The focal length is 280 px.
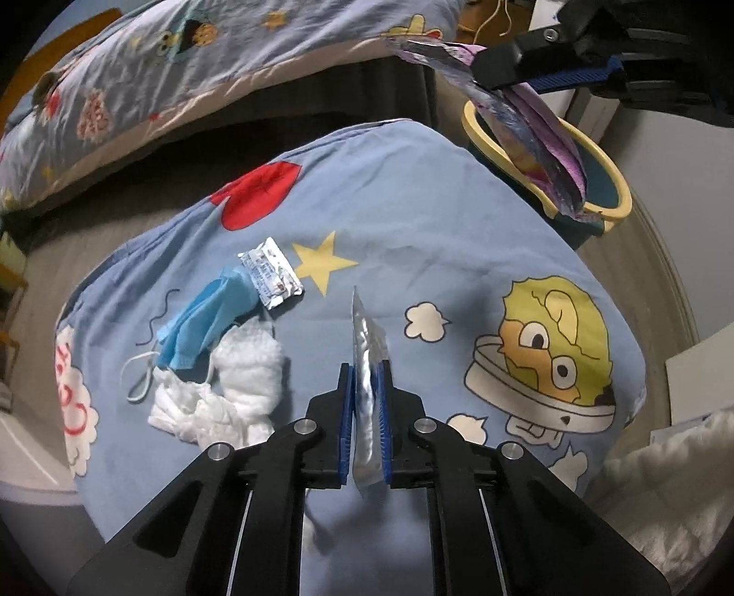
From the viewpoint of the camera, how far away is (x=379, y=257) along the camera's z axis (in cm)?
21.2

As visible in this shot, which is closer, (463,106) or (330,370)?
(330,370)

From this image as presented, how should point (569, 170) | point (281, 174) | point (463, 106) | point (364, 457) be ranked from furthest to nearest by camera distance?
point (463, 106), point (281, 174), point (364, 457), point (569, 170)

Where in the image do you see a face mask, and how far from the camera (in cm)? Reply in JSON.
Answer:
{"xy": [207, 317], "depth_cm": 15.0}

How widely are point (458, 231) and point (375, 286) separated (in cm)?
8.7

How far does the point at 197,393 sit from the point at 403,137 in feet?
1.012

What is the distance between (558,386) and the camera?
0.167m

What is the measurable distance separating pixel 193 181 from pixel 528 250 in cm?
75.5

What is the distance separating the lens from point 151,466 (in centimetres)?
13.2

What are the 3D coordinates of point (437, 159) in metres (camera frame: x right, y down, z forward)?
(0.073, -0.149, 0.262)

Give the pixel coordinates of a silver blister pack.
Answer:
(367, 362)

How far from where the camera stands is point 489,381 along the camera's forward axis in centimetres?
17.2

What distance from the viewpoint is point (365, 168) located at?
0.832 ft

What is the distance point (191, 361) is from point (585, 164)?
0.559 meters

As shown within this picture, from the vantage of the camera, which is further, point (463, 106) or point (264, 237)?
point (463, 106)

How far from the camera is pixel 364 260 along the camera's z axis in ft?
0.694

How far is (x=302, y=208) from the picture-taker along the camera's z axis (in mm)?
231

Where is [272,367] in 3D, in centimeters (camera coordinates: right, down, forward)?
(-5.3, 3.6, 14.9)

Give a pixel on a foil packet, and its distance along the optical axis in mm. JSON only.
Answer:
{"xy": [271, 275], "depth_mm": 196}

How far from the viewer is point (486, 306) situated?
0.195m
